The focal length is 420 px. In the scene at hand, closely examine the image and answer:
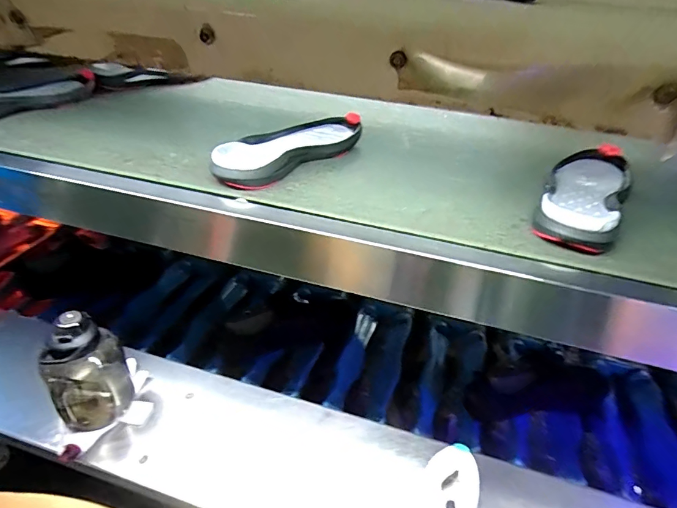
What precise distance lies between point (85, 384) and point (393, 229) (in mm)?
579

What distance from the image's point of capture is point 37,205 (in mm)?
670

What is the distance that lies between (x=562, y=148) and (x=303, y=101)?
0.536 meters

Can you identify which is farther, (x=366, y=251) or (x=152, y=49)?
(x=366, y=251)

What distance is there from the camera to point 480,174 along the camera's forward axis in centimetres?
74.2

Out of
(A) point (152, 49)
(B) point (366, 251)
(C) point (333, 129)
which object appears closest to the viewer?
(A) point (152, 49)

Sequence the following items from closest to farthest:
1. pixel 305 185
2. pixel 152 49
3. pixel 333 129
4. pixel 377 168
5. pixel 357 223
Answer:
pixel 152 49 < pixel 357 223 < pixel 305 185 < pixel 377 168 < pixel 333 129

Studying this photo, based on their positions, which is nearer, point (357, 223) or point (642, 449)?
point (357, 223)

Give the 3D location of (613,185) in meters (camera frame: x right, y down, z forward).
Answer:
(0.463, -0.115, 0.700)

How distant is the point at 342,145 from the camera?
0.797m

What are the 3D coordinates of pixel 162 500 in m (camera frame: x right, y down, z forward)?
(-0.291, 0.409, 0.687)

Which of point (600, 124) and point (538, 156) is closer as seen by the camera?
point (600, 124)

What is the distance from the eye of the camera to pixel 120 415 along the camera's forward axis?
750mm

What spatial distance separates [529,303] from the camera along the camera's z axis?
95.5cm

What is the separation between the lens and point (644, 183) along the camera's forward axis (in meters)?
0.726

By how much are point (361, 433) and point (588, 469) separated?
21.39 inches

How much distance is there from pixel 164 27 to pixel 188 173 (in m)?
0.377

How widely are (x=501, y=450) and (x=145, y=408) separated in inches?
29.76

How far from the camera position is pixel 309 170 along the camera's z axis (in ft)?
2.405

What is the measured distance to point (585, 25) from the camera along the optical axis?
0.291 meters

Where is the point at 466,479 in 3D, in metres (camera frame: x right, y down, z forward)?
(0.211, 0.373, 0.686)

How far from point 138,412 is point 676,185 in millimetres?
1052

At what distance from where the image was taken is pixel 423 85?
0.328m
